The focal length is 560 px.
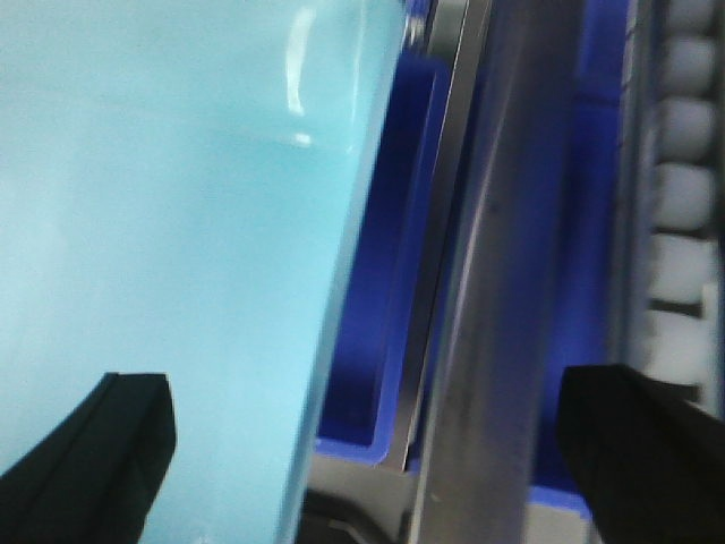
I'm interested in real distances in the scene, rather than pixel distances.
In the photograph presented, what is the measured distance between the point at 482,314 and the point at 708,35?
20.6 centimetres

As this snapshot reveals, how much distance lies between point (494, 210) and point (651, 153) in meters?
0.101

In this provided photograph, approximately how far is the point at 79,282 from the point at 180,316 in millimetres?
45

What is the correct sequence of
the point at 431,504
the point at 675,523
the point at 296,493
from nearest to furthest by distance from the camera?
the point at 675,523 < the point at 296,493 < the point at 431,504

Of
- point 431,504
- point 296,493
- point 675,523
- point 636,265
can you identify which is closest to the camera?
point 675,523

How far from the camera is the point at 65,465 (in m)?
0.082

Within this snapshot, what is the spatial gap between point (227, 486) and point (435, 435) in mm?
85

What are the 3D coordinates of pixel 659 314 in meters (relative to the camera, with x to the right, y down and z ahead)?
(0.128, 0.026, 0.243)

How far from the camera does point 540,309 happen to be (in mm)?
223

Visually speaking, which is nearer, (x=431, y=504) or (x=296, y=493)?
(x=296, y=493)

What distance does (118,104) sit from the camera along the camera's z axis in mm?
247

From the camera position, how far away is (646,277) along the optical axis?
0.255m

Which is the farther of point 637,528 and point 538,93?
point 538,93

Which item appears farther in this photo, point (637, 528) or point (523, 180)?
point (523, 180)

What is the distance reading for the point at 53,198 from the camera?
0.788ft

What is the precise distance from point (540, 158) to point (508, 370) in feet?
0.295

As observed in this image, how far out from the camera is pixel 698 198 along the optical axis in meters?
0.255

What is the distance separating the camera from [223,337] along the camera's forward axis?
8.99 inches

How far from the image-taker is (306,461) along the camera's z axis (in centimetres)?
15.1

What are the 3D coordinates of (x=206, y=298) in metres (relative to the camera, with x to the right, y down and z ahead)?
(-0.063, 0.018, 0.229)

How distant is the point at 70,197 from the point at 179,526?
14.2cm

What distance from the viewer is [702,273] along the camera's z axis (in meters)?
0.258

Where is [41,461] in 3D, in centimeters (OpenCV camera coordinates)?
(-4.6, 3.0, 8.2)
